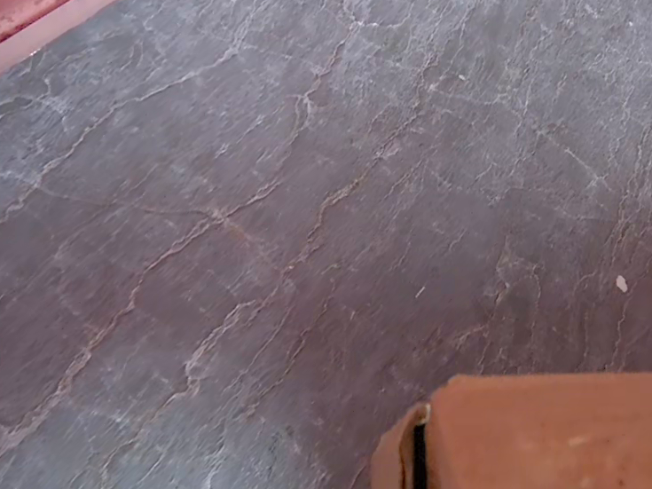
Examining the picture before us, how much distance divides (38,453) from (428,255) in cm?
17.1

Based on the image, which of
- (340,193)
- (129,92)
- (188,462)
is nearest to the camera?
(188,462)

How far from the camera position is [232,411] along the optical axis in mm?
264

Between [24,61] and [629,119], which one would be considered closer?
[629,119]

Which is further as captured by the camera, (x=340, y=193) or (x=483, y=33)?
(x=483, y=33)

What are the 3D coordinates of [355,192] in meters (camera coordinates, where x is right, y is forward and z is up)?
(0.016, 0.291, 0.024)

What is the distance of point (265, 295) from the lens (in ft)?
0.913

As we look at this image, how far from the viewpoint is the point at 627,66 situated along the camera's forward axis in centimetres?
30.7

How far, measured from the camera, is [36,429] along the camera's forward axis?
267 mm

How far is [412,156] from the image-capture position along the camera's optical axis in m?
0.295

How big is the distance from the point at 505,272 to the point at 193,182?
151mm

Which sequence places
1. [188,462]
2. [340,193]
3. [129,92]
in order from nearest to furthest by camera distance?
[188,462] → [340,193] → [129,92]

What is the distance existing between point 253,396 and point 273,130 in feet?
0.385

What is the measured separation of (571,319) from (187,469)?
0.173 metres

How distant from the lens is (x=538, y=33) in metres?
0.315

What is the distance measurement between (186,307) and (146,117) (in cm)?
9.1

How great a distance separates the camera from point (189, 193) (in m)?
0.295

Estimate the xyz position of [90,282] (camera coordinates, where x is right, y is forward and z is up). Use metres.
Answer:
(-0.096, 0.284, -0.014)

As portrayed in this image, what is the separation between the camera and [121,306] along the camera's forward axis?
280 mm

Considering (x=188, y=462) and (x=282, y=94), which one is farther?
(x=282, y=94)

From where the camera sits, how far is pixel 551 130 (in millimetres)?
297

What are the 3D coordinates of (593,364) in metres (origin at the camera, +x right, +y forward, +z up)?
(0.122, 0.259, -0.051)

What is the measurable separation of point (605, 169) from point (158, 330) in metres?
0.224
